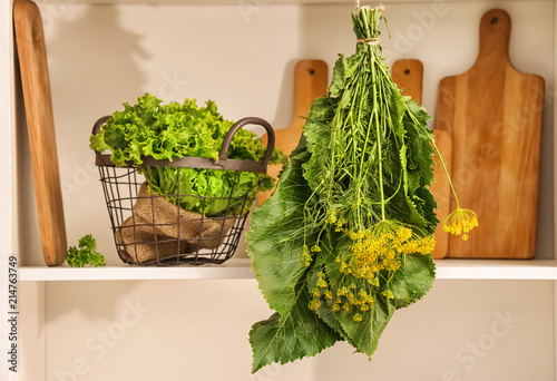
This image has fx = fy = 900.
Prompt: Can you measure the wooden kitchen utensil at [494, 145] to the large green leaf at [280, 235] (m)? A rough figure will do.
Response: About 0.5 m

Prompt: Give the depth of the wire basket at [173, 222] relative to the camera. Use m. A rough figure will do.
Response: About 1.3 m

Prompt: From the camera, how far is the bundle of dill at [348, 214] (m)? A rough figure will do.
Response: About 1.2 m

